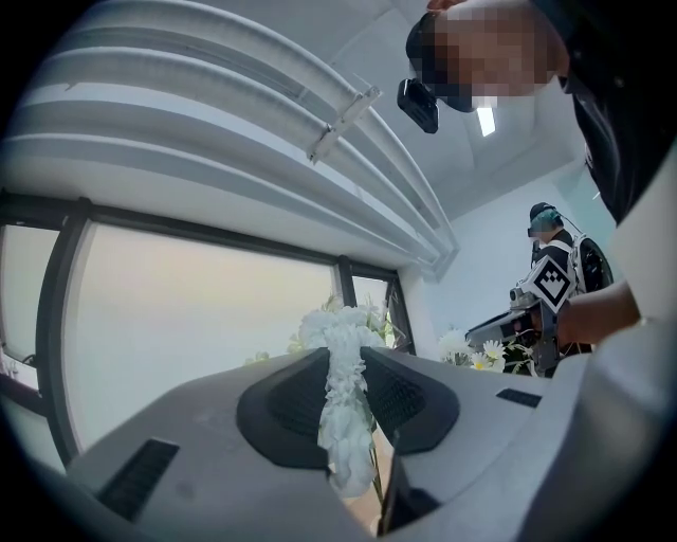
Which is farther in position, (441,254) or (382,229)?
(441,254)

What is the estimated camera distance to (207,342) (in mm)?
541

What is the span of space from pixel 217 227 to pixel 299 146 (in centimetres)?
53.8

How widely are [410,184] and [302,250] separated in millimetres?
811

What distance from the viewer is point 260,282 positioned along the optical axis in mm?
818

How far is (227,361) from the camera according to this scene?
22.43 inches

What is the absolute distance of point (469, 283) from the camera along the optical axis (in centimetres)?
182.9

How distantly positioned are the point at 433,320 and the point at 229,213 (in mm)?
1876

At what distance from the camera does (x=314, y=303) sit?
1.023 m

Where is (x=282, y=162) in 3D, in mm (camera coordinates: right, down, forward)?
(-268, -513, 648)

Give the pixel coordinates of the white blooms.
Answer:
(346,396)

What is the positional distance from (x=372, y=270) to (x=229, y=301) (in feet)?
3.845

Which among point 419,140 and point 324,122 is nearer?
point 324,122

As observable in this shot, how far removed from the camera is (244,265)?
0.783 meters

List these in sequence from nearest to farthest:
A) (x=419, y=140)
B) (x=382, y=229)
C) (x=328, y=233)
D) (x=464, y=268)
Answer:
(x=328, y=233), (x=382, y=229), (x=419, y=140), (x=464, y=268)

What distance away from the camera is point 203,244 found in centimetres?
65.1

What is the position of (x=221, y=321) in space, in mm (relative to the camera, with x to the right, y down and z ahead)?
(-539, 231, 616)

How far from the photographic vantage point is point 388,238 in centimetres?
136.5
